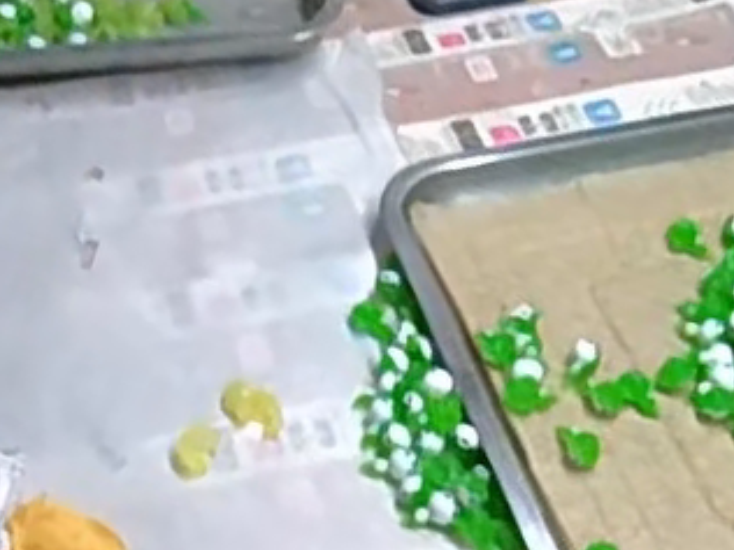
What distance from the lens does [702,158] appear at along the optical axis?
31.80 inches

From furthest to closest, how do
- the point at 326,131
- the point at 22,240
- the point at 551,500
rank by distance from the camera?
the point at 326,131 > the point at 22,240 > the point at 551,500

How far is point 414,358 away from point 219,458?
109 mm

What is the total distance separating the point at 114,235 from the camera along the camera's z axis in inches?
30.22

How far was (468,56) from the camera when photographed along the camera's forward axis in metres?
0.894

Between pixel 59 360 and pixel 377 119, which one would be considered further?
pixel 377 119

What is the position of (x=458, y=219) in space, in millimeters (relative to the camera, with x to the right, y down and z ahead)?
(50, -30, 768)

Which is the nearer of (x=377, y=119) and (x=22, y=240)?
(x=22, y=240)

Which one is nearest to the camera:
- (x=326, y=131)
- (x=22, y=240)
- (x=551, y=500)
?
(x=551, y=500)

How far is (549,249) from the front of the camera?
2.496 ft

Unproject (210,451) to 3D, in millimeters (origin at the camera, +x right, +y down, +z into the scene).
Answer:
(-75, 85, 662)

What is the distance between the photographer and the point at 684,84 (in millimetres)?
872

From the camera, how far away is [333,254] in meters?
0.767

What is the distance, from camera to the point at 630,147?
2.686 ft

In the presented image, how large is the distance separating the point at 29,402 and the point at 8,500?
0.198 feet

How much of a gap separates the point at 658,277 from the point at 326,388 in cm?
19.3

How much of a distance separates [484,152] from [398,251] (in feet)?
0.358

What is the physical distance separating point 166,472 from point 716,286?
0.296m

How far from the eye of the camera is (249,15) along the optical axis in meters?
0.917

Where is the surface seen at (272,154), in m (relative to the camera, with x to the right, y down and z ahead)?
(-0.056, -0.071, 0.825)

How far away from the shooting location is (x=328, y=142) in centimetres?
83.4

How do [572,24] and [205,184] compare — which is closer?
[205,184]

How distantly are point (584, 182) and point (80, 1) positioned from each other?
0.355 metres
